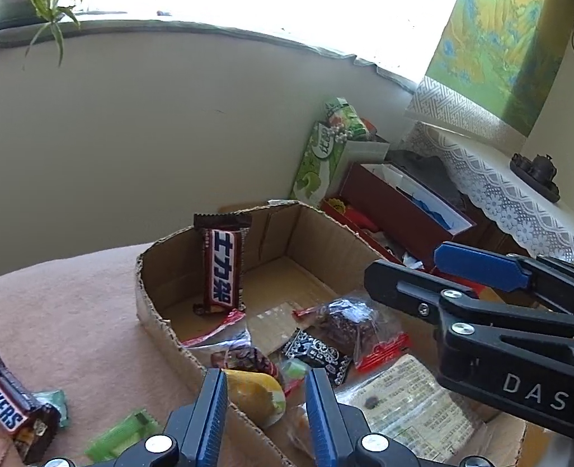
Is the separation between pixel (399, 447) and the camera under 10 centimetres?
Yes.
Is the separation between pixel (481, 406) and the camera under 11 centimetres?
No.
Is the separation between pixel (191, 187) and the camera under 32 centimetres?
No.
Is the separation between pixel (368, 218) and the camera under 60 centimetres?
No.
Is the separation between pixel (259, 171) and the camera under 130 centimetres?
Yes.
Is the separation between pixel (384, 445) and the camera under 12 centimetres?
Yes.
